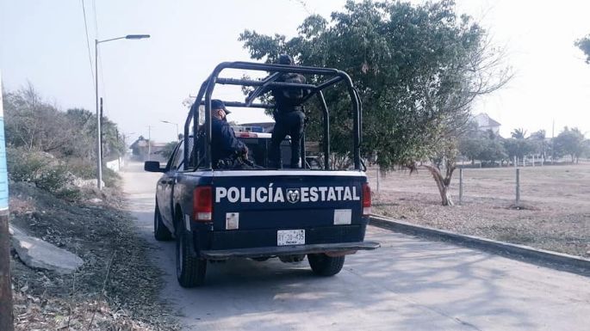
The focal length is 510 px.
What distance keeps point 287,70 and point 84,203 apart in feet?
33.3

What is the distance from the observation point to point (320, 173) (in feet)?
19.0

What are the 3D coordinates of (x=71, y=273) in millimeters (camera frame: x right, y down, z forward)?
(-2674, 1301, 6082)

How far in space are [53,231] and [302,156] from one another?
4.23m

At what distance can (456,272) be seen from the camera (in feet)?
23.1

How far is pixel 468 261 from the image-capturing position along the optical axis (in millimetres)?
7723

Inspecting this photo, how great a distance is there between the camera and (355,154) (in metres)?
6.66

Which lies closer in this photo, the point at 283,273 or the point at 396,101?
the point at 283,273

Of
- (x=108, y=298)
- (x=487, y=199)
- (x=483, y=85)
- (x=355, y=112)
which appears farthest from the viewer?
(x=487, y=199)

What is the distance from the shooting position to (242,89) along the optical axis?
1396 cm

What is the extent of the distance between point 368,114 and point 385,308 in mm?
7120

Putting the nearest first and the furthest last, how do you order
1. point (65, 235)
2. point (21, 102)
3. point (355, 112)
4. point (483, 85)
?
point (355, 112) → point (65, 235) → point (483, 85) → point (21, 102)

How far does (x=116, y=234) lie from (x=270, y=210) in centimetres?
540

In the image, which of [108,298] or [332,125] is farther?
[332,125]

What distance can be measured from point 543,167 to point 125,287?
207 feet

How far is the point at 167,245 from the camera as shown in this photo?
367 inches

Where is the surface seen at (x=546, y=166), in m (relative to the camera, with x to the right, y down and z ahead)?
(31.91, 0.11, 64.38)

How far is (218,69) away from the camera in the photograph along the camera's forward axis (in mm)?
5773

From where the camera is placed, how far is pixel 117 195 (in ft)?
66.0

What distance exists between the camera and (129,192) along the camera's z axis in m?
23.8

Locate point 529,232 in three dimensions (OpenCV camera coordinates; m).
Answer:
(4.48, 1.29, 9.71)

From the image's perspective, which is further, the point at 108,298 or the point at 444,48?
the point at 444,48

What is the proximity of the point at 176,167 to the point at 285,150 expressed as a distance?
5.95ft
